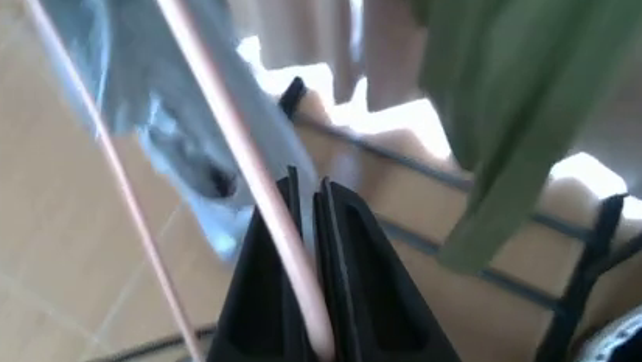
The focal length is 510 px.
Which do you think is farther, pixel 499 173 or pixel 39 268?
pixel 39 268

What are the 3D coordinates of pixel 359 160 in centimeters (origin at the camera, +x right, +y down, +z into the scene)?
(8.1, -4.3, 114.6)

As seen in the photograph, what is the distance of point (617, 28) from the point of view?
0.322 meters

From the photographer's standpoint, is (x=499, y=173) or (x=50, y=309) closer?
(x=499, y=173)

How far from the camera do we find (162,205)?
3.661 ft

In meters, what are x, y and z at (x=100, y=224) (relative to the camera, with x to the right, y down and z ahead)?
(-0.504, 0.098, 1.102)

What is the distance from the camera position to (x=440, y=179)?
1112 millimetres

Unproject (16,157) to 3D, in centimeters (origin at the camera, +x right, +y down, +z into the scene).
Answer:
(-75.6, -6.0, 118.6)

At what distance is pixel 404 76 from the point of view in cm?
104.9

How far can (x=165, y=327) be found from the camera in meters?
1.014

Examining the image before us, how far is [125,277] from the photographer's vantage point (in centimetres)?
105.6

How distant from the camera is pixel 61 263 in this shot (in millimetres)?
1083

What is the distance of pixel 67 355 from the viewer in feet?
3.321

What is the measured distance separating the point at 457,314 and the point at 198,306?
525mm

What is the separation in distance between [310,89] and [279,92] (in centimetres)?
7.5

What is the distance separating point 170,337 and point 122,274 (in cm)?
18.2

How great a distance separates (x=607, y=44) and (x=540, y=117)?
90 mm

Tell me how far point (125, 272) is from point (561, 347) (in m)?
0.884

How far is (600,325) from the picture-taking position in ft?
3.203

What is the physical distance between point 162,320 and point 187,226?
0.210 metres
